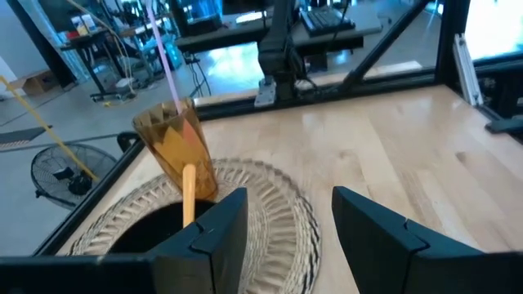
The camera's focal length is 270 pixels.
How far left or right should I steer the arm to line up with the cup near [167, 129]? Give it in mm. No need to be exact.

137 mm left, more or less.

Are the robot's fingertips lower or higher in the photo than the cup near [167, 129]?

The robot's fingertips are lower in the photo.

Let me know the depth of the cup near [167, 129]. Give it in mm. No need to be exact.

Around 347 mm.

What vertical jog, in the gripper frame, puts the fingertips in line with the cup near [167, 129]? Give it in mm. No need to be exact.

Go 37 mm down.

